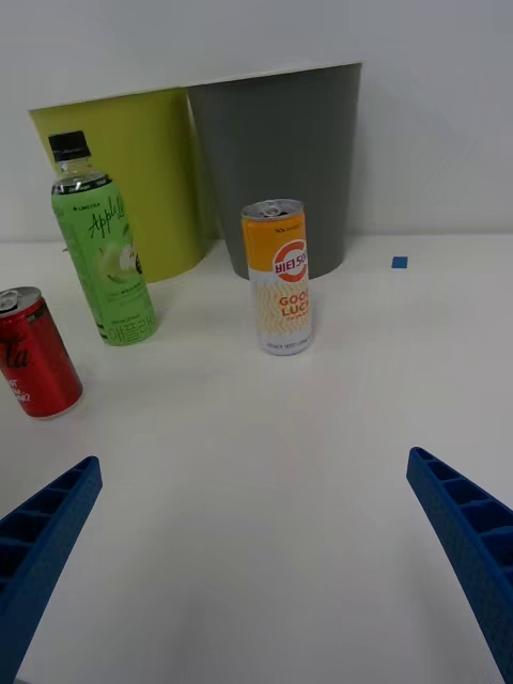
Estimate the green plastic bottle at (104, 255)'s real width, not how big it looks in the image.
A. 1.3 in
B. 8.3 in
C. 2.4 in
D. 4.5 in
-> C
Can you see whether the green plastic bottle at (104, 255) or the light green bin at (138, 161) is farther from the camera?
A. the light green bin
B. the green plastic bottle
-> A
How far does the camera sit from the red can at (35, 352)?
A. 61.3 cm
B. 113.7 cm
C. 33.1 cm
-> C
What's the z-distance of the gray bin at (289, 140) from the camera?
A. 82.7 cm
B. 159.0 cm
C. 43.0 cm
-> C
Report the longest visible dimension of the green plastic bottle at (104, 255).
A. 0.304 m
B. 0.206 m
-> B
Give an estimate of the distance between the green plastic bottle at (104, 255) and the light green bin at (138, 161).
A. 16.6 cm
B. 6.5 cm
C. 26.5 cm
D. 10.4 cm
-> A
